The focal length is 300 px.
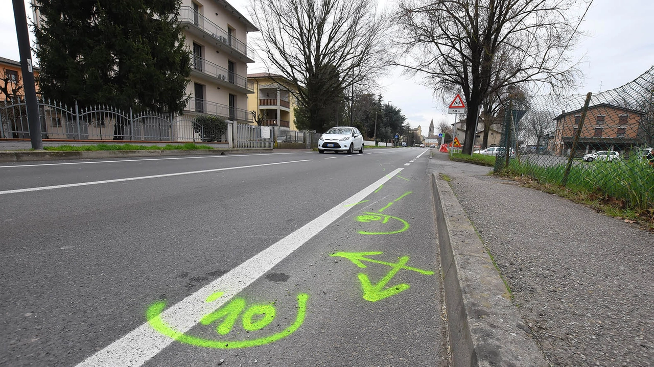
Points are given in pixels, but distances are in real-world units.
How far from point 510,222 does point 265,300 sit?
2639 mm

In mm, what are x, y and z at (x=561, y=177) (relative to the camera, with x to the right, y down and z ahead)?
(4079, -98, 5227)

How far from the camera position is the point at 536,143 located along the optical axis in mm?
6227

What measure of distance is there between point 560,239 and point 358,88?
1138 inches

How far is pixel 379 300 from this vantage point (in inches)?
72.5

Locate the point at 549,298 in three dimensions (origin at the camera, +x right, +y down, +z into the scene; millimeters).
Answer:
(1217, 633, 1649)

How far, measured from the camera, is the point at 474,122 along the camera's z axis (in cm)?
1805

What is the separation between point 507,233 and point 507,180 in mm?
4358

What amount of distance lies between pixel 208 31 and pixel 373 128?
52788 mm

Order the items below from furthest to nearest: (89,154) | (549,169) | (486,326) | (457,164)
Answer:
(457,164)
(89,154)
(549,169)
(486,326)

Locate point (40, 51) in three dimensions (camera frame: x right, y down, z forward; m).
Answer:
(-12.73, -5.88, 13.38)

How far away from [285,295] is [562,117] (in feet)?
19.7

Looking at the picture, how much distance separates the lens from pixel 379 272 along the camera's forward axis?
2215mm

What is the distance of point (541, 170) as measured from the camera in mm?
5934

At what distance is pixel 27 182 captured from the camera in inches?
182

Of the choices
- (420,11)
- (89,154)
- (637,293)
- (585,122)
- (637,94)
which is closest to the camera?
(637,293)

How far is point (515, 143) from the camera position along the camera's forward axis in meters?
7.16

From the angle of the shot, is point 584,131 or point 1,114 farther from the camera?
point 1,114

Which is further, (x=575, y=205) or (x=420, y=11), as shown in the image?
(x=420, y=11)

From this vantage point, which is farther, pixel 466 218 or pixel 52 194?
pixel 52 194

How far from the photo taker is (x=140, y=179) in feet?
17.7

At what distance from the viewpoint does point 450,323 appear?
1.62 metres

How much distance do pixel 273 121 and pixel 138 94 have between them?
30.9m
